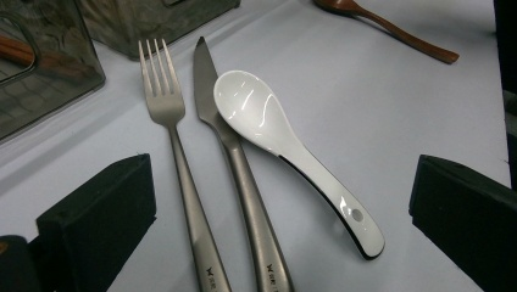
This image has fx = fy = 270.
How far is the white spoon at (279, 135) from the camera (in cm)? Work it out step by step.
Real size ≈ 13.2 cm
Edge pixels: (220, 76), (383, 239)
Size in pixels = sqrt((383 - 220)^2 + (239 - 76)^2) = 231 px
Distance from the camera = focal length * real size / size in pixels = 270 * 13.2 / 231 = 15.4 cm
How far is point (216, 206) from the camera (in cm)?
13.9
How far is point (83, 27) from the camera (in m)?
0.157
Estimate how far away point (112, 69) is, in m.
0.200
